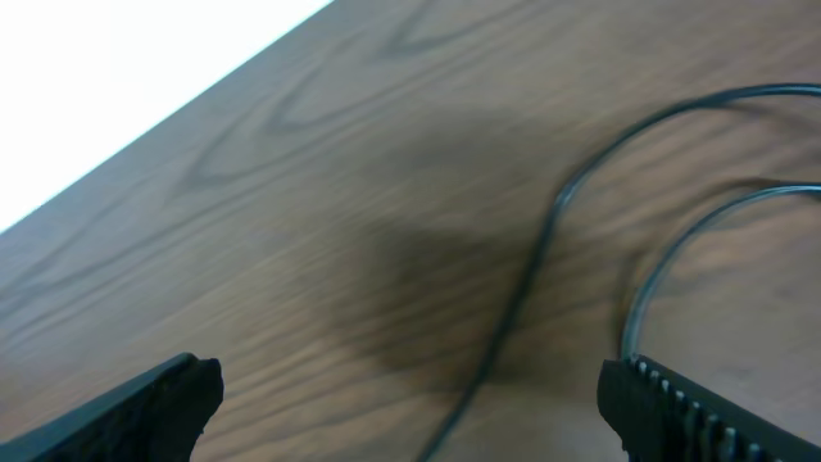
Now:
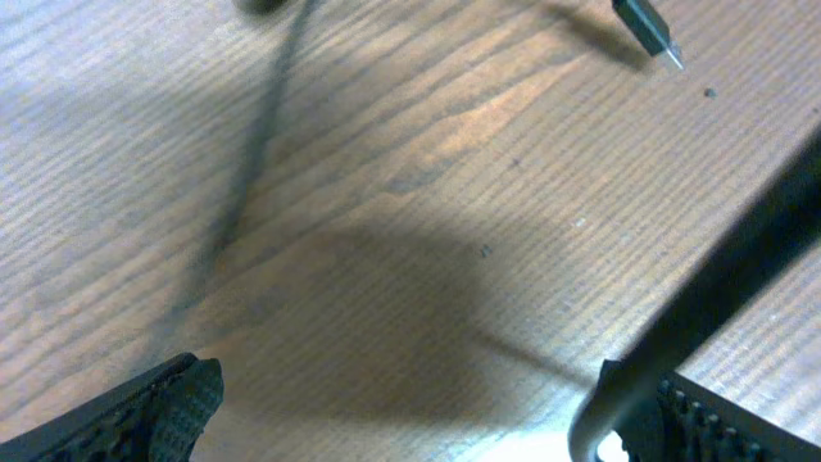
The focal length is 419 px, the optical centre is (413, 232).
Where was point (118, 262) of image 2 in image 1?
[396, 305]
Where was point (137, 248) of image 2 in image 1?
[412, 297]
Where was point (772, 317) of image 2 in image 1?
out of view
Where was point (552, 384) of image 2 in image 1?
out of view
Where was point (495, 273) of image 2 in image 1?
[751, 400]
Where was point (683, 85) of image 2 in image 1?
out of view
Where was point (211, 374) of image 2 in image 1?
on the gripper
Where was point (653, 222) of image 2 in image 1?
out of view
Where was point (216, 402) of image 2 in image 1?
on the gripper
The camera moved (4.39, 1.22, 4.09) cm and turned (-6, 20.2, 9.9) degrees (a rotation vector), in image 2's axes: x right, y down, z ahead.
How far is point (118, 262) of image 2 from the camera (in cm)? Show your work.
Same point in image 1: (396, 305)
Lens distortion: small
With the camera's turn undone = (396, 305) rotated by (6, -20.2, -9.9) degrees = (252, 279)
Shift in x = 252 - 118 = 134 px
Pixels from centre = 252 - 413 = -161 px
Depth = (focal length * move right - pixels from centre * move ahead) / shift = (419 * 4.39 - (-161) * 4.09) / 134 = (1839.41 - (-658.49)) / 134 = 2497.9 / 134 = 18.6 cm
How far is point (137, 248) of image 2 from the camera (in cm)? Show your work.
Same point in image 1: (412, 297)
Lens distortion: small
With the camera's turn undone = (412, 297) rotated by (6, -20.2, -9.9) degrees = (268, 267)
Shift in x = 268 - 137 = 131 px
Pixels from centre = 268 - 413 = -145 px
Depth = (focal length * move right - pixels from centre * move ahead) / shift = (419 * 4.39 - (-145) * 4.09) / 131 = (1839.41 - (-593.05)) / 131 = 2432.46 / 131 = 18.6 cm
